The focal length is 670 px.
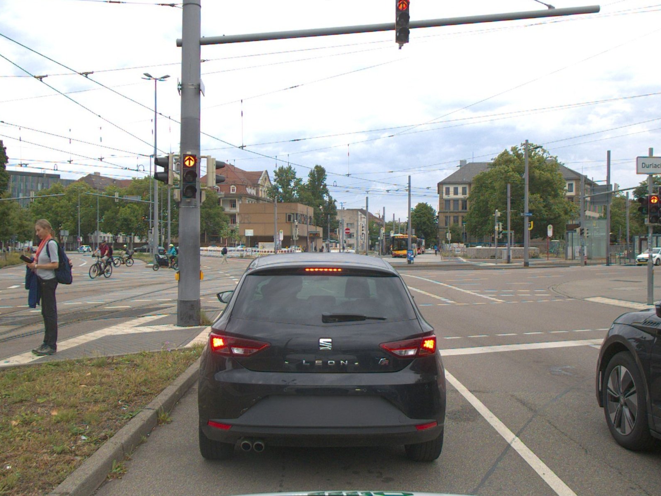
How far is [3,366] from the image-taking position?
8.66 m

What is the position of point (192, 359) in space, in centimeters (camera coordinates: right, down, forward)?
(-178, 138, 861)

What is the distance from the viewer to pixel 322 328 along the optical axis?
13.8 feet

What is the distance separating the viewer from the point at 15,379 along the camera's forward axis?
7.14 m

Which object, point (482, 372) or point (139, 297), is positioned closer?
point (482, 372)

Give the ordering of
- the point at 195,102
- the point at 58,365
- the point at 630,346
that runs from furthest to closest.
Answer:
the point at 195,102 > the point at 58,365 > the point at 630,346

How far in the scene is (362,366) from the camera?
4.21m

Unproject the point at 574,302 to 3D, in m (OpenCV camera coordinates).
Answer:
(7.68, 1.63, 21.07)

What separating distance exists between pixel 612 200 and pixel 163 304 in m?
43.2

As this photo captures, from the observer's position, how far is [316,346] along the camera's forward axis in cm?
417

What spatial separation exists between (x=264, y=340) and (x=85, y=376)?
13.0 feet

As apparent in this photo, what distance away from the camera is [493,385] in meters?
7.75

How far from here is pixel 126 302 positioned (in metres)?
19.4

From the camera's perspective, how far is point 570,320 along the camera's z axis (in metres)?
15.4

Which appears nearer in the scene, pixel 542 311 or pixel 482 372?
pixel 482 372

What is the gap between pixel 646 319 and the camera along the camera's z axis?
523cm

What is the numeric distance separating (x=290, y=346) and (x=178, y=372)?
3722 mm

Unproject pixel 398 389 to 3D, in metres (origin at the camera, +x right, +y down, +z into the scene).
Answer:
(0.42, 0.84, 4.17)

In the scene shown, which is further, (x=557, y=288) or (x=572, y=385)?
(x=557, y=288)

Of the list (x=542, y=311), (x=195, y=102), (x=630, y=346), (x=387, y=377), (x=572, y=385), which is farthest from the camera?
(x=542, y=311)

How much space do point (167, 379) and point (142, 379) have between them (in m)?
0.28

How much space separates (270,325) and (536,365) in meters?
5.90

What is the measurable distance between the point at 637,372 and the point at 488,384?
267cm
